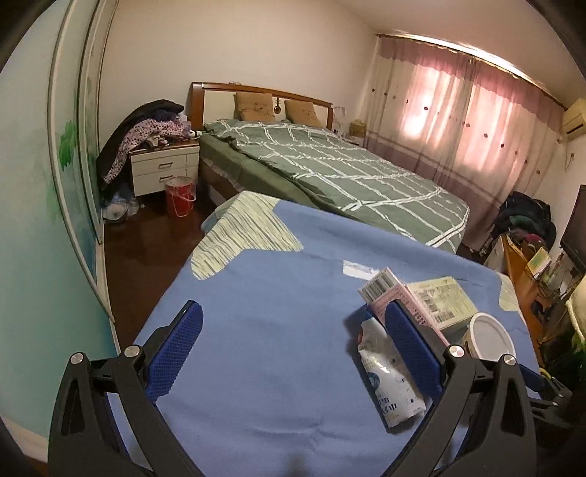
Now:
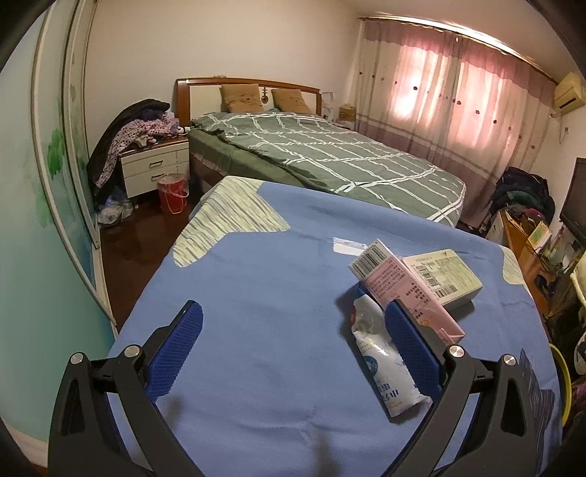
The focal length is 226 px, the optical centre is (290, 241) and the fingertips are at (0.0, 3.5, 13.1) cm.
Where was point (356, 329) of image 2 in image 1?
[362, 348]
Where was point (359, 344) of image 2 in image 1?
[363, 362]
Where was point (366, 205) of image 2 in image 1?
[374, 230]
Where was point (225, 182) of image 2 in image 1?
[241, 198]
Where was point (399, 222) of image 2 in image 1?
[404, 247]
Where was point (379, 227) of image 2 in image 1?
[387, 252]
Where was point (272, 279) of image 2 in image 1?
[287, 297]
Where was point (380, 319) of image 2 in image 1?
[384, 339]
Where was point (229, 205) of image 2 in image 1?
[245, 221]
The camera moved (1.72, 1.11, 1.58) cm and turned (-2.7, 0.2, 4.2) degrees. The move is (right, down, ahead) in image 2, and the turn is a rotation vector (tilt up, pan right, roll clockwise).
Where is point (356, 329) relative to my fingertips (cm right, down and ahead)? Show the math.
In image 1: (362, 348)
Lens distortion: too large to triangulate
Depth ≈ 17.7 cm
Right of the camera ≈ 5.6 cm
Down from the camera ≈ 7.5 cm
From the fingertips = (right, down, depth) − fingertips = (5.6, 7.5, 17.7) − (0.0, 3.5, 13.1) = (5.6, 4.0, 4.6) cm
Would the fingertips close on that exact spot? no
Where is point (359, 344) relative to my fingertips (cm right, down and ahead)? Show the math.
In image 1: (363, 362)
Lens distortion: too large to triangulate
Depth ≈ 16.8 cm
Right of the camera ≈ 5.7 cm
Down from the camera ≈ 8.6 cm
From the fingertips = (right, down, depth) − fingertips = (5.7, 8.6, 16.8) − (0.0, 3.5, 13.1) = (5.7, 5.1, 3.7) cm
Would the fingertips close on that exact spot? no
